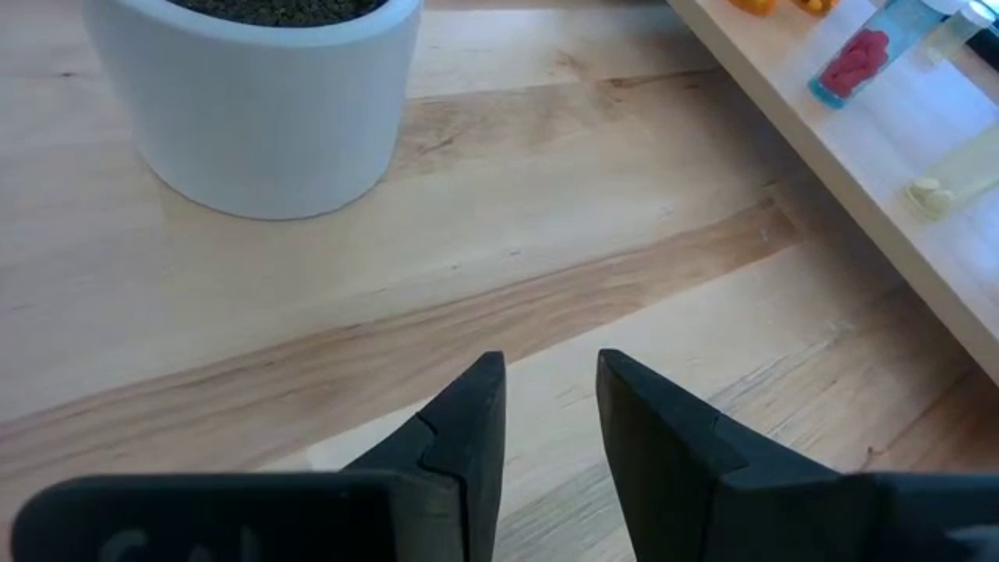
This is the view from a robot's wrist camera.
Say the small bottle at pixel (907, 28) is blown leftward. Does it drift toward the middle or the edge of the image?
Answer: the middle
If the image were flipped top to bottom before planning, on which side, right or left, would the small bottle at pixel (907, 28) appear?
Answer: right
